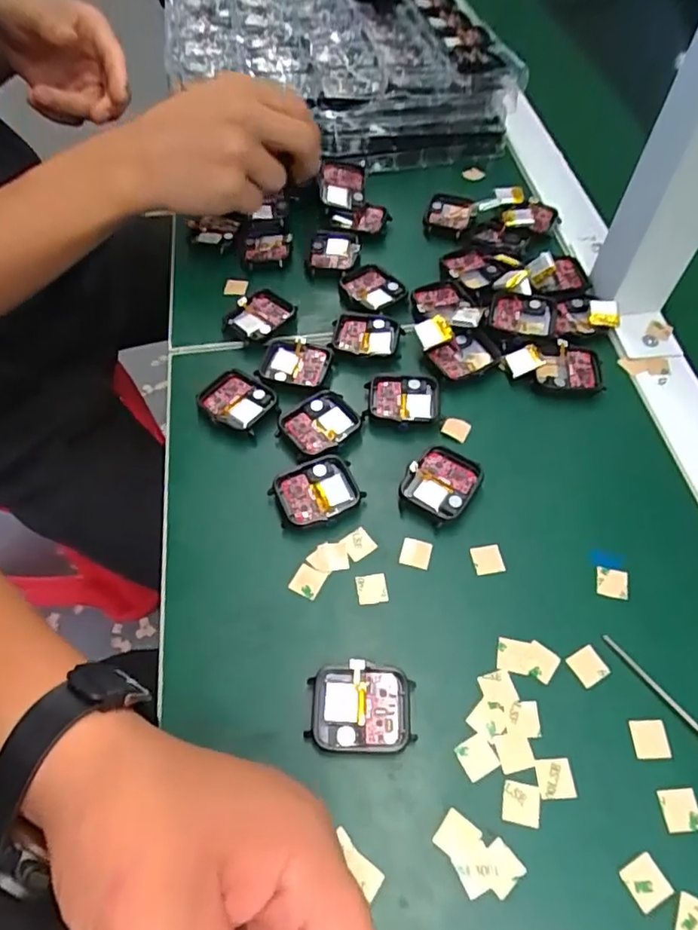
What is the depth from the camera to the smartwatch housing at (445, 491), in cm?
33.3
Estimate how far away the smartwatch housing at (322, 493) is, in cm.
33.0
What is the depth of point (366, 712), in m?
0.264
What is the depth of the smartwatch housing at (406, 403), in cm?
36.5
